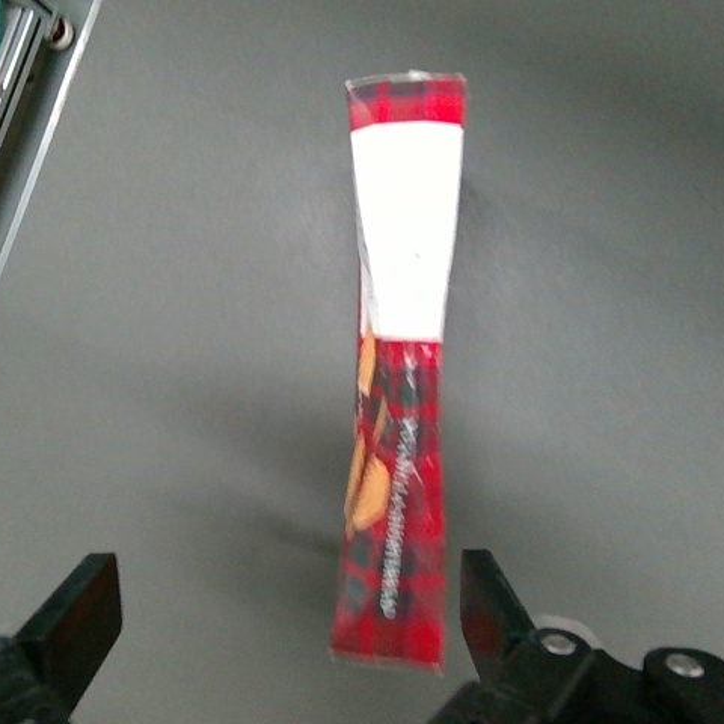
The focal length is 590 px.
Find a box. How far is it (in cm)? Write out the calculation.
Pixel: (400, 379)
Opposite edges: (389, 661), (407, 73)
Span in the image = √((407 − 389)² + (661 − 73)²) = 588 px
Real span ≈ 21.0 cm
Depth = focal length × real span ÷ span in the image = 590 × 21.0 ÷ 588 = 21.1 cm
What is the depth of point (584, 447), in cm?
29.7
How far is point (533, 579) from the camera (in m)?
0.303
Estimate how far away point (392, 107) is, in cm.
20.0
